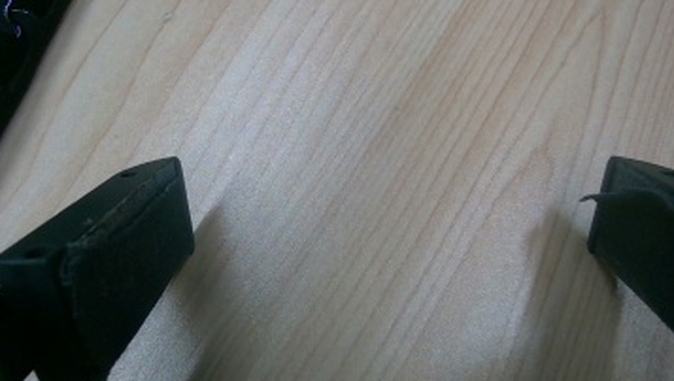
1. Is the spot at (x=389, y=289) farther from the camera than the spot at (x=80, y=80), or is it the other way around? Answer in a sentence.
For the spot at (x=389, y=289) versus the spot at (x=80, y=80), the deeper object is the spot at (x=80, y=80).
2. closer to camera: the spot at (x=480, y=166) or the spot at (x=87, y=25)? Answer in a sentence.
Between the spot at (x=480, y=166) and the spot at (x=87, y=25), the one closer to the camera is the spot at (x=480, y=166).
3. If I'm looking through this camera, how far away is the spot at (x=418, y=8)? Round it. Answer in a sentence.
Measured from the camera, the spot at (x=418, y=8) is 12 cm away.
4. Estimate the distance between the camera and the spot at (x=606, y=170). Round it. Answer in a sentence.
The range from the camera to the spot at (x=606, y=170) is 8 cm.
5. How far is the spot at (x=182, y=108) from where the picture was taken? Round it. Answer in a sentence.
The depth of the spot at (x=182, y=108) is 11 cm.
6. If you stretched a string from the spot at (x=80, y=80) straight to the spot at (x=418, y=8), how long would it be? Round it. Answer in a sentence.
Taking depth into account, the spot at (x=80, y=80) and the spot at (x=418, y=8) are 10 cm apart.
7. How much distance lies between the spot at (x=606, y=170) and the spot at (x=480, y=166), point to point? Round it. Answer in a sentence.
The Euclidean distance from the spot at (x=606, y=170) to the spot at (x=480, y=166) measures 3 cm.
